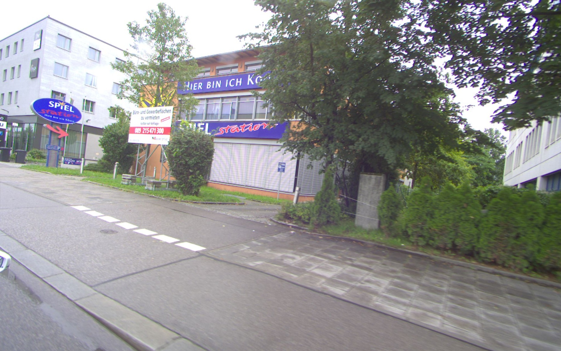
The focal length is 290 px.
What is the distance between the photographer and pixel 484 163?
5227 cm

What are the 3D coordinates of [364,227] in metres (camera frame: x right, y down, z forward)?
(2.04, 1.05, 7.14)

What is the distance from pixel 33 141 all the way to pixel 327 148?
3804 centimetres

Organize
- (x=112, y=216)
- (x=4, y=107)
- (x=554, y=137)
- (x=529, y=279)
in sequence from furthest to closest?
(x=4, y=107) → (x=554, y=137) → (x=112, y=216) → (x=529, y=279)

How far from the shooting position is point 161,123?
1182cm

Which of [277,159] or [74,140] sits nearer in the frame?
[277,159]

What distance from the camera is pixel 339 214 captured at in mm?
6964

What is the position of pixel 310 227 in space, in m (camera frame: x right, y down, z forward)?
(0.71, 1.06, 7.22)

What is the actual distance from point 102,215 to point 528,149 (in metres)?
27.6

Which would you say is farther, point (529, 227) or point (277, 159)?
point (277, 159)

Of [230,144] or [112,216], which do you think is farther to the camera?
[230,144]

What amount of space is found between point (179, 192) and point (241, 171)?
7.24 m

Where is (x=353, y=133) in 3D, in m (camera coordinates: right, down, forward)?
(1.90, -1.27, 7.67)

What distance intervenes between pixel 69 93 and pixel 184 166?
3285 cm

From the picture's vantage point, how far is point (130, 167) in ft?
76.3

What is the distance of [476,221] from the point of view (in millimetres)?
5332

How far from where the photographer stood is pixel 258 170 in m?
18.6

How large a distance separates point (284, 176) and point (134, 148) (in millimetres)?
12864

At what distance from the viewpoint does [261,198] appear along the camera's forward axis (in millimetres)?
15392

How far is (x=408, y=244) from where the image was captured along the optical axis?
6.03 m

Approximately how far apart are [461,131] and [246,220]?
7175mm

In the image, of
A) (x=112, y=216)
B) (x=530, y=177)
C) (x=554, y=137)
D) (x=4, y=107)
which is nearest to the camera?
(x=112, y=216)

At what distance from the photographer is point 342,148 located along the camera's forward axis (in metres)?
7.88
